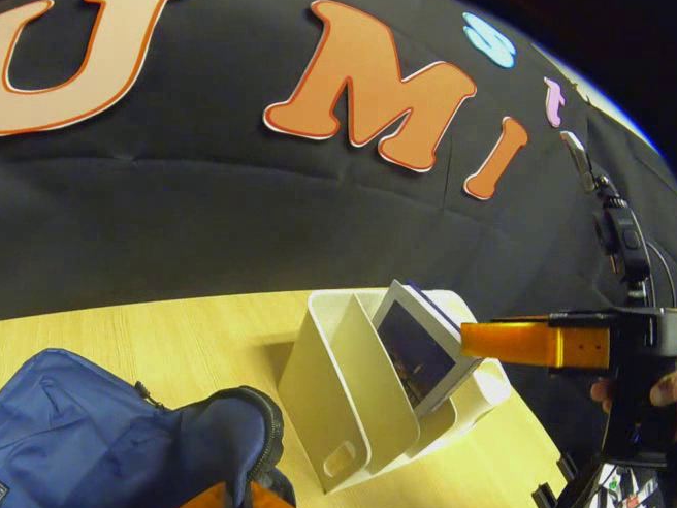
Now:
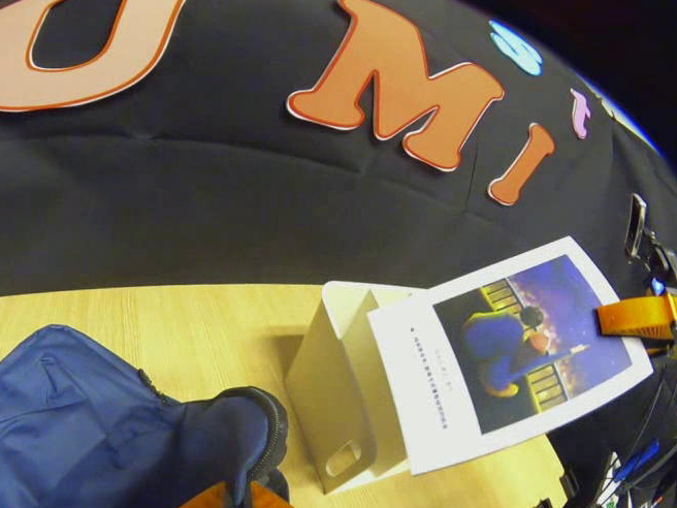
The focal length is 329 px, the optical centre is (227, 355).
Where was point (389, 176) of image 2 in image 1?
[366, 181]
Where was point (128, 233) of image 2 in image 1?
[115, 253]
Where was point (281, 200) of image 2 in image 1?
[262, 212]
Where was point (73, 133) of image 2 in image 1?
[56, 157]
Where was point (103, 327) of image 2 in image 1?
[98, 347]
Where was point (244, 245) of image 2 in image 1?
[228, 257]
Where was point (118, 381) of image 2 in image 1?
[116, 396]
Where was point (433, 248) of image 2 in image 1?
[414, 247]
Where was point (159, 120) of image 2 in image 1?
[139, 140]
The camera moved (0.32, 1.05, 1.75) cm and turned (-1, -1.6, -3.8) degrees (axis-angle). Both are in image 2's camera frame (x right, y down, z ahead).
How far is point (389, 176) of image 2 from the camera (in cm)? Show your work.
In image 1: (366, 181)
Lens distortion: too large to triangulate
Depth by eye ≈ 43.4 cm
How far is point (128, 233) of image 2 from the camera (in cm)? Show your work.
In image 1: (115, 253)
Lens distortion: too large to triangulate
Depth by eye ≈ 48.6 cm
